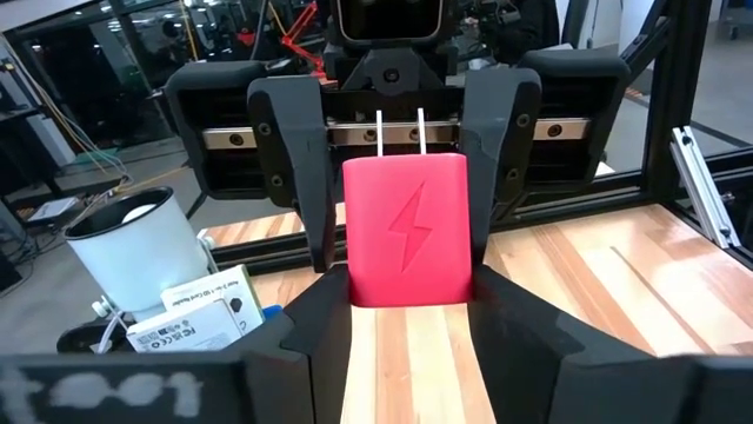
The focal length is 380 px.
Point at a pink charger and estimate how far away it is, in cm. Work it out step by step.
Position in the image: (406, 189)
Endpoints: (347, 210), (467, 205)
Size in pixels = √((467 − 347)² + (210 − 205)²) = 120 px
Real size ≈ 3.1 cm
Distance from the camera = focal length × real size ÷ size in pixels = 380 × 3.1 ÷ 120 = 9.8 cm
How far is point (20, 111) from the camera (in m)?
3.630
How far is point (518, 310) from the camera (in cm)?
7.6
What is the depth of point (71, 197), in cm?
396.9
